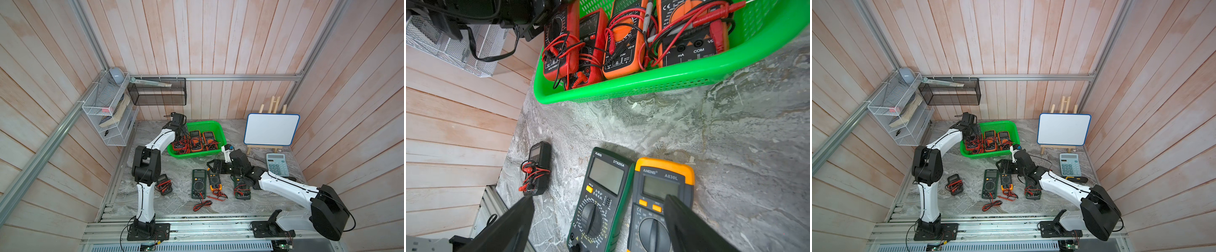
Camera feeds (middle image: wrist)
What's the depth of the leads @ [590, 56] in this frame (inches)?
Looks like 10.8 inches.
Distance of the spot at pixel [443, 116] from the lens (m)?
Depth: 0.471 meters.
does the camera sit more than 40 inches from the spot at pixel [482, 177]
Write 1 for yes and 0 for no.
0
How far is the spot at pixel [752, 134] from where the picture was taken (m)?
Approximately 0.160 meters.
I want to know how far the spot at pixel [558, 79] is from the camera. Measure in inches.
11.2 inches from the camera.
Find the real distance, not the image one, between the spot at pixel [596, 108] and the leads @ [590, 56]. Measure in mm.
Roughly 101 millimeters in a straight line.
